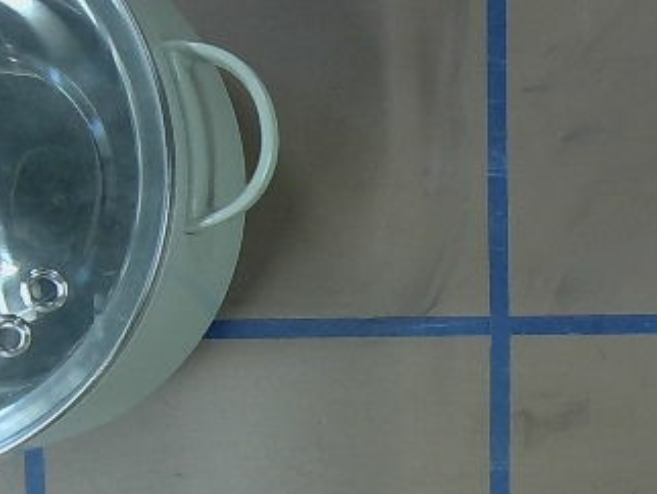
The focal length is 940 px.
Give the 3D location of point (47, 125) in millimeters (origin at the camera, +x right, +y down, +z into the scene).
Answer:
(-123, -53, 441)

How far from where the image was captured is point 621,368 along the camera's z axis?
0.465m

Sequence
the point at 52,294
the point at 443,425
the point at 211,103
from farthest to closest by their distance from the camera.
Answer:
the point at 443,425 > the point at 52,294 > the point at 211,103

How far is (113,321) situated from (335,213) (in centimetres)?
15.3

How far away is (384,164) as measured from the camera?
0.482 m

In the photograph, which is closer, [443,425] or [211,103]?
[211,103]

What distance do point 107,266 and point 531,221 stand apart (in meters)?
0.205

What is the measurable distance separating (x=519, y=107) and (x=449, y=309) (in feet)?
0.353

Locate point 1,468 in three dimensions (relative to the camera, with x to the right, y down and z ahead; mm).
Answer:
(-170, 116, 509)

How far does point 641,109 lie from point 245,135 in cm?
20.0

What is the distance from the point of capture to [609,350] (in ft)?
1.529

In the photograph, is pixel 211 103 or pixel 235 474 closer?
pixel 211 103

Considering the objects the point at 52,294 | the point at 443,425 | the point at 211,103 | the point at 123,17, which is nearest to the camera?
the point at 123,17

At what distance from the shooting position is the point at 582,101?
0.469m

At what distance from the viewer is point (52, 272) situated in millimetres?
438

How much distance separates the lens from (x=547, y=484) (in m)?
0.470

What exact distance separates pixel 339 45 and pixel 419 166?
0.072 metres

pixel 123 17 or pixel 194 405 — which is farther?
pixel 194 405

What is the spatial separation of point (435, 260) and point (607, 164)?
3.90 inches

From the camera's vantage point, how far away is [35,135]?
0.442 metres

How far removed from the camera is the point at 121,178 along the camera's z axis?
437 mm

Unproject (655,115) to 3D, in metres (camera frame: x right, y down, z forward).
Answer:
(0.164, -0.067, 0.464)

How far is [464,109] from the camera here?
1.565 ft
